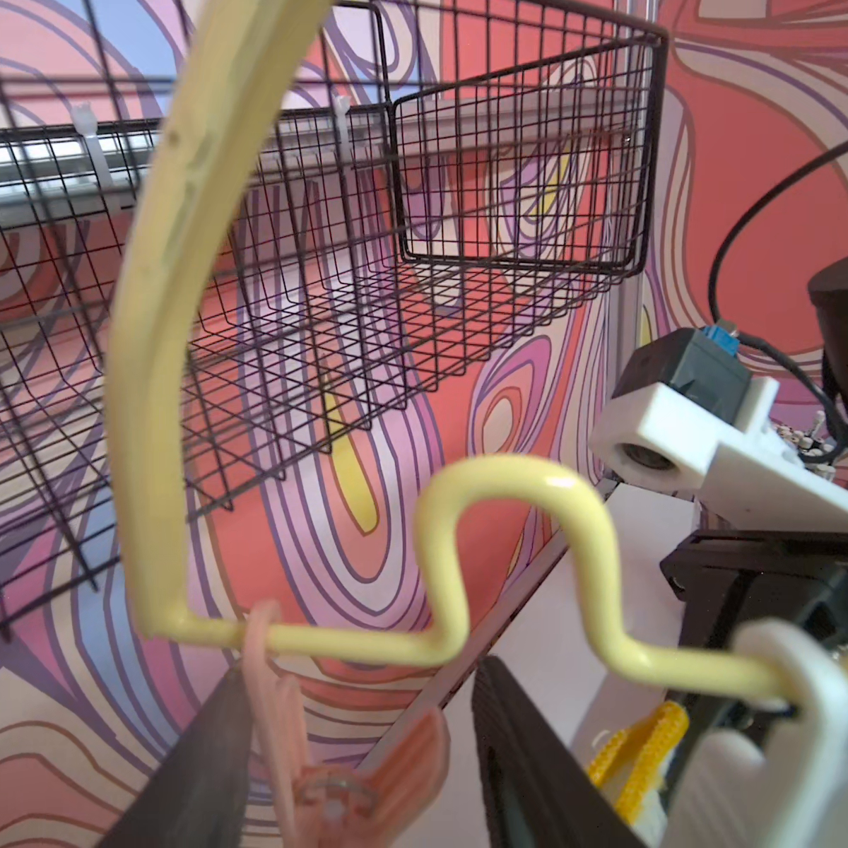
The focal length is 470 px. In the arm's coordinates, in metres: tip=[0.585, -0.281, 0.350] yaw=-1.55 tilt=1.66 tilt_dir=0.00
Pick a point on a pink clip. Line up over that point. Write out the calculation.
Pink clip: pixel (407, 750)
Spot straight below the gripper: (366, 684)
Error right in the image ~ 0.005 m
Error up in the image ~ -0.001 m
Image right, in the arm's axes = (cos(yaw), sin(yaw)) = (cos(-1.55), sin(-1.55)) = (0.021, -1.000)
Image up, in the arm's axes = (-sin(yaw), cos(yaw)) = (1.000, 0.021)
Move = error right * image right + error up * image up = 0.005 * (0.021, -1.000) + (-0.001) * (1.000, 0.021) = (-0.001, -0.005) m
Goal = tip + move = (0.585, -0.281) + (-0.001, -0.005) = (0.584, -0.286) m
Distance to move = sqrt((-0.001)**2 + (-0.005)**2) = 0.005 m
Lined up to begin with (within 0.02 m)? 0.005 < 0.02, so yes
